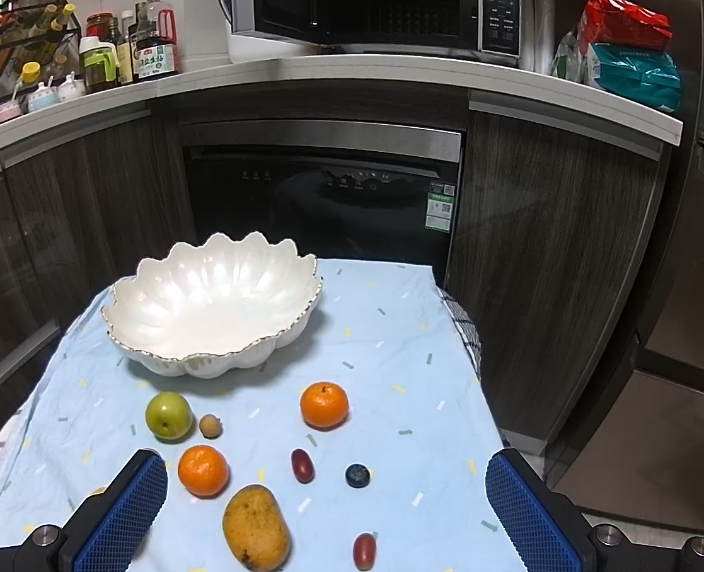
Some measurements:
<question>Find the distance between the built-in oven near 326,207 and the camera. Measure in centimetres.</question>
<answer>71.8 cm</answer>
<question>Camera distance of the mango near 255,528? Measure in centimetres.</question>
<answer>23.3 cm</answer>
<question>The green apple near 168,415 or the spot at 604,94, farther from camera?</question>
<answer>The spot at 604,94</answer>
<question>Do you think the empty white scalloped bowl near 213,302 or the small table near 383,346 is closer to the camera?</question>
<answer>The small table</answer>
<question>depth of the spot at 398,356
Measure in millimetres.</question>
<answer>445 mm</answer>
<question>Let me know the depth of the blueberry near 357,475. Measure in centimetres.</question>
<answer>30.2 cm</answer>
